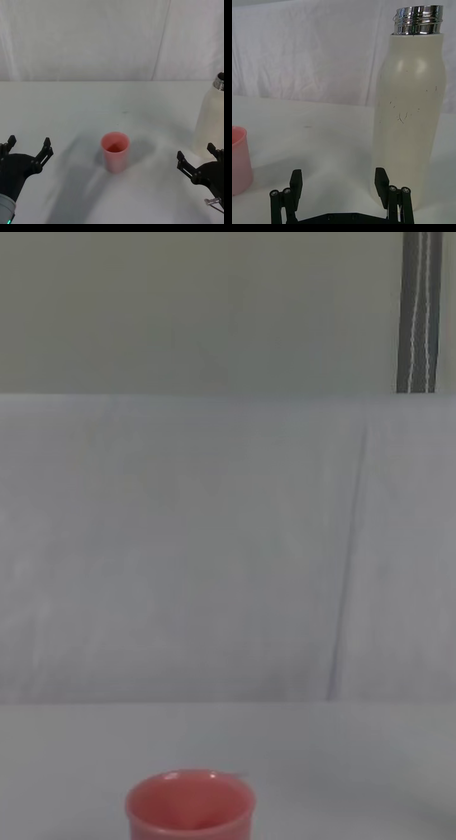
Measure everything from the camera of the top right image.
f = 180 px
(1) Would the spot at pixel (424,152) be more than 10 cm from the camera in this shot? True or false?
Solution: true
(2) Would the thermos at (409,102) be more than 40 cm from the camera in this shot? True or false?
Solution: false
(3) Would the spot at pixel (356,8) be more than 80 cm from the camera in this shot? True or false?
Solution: false
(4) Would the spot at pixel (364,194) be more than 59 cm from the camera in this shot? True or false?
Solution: false
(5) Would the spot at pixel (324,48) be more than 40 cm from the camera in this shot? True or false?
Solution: true
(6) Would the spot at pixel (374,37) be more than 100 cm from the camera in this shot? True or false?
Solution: false
